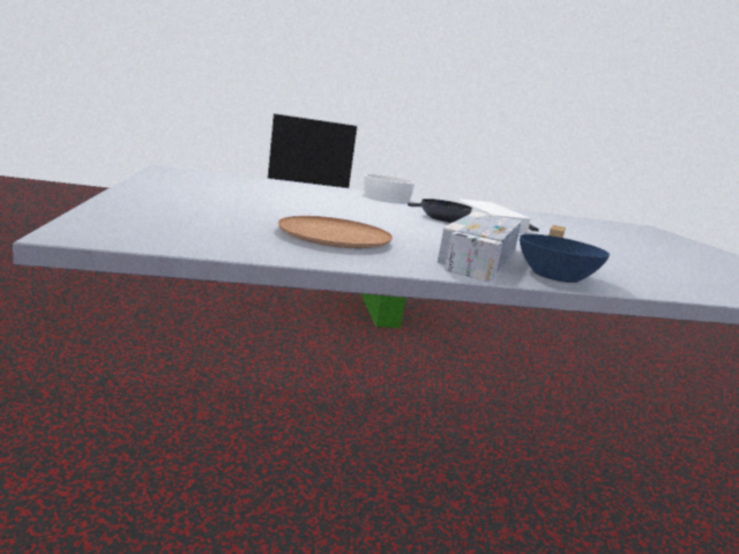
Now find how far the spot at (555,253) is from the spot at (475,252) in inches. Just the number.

5.2

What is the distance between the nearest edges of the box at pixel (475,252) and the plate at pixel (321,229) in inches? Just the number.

4.5

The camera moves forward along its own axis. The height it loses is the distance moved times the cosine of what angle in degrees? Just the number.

74

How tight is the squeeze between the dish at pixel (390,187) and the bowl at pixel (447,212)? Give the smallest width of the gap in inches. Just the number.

4.3

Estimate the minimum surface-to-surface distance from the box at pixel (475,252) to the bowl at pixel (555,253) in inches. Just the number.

3.0

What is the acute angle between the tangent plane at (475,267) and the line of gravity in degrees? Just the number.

0

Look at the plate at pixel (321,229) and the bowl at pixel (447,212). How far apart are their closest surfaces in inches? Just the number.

10.6

